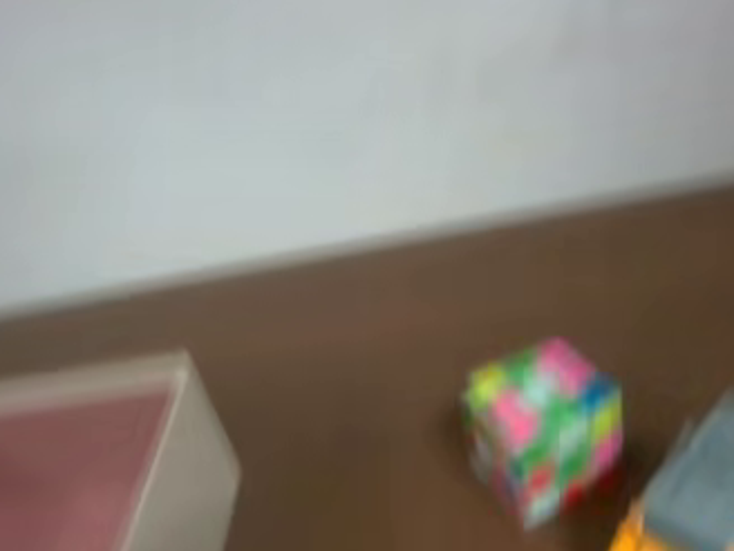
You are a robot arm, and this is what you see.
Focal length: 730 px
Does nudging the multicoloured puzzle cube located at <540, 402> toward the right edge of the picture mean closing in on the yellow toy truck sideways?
yes
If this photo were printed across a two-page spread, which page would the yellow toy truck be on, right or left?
right
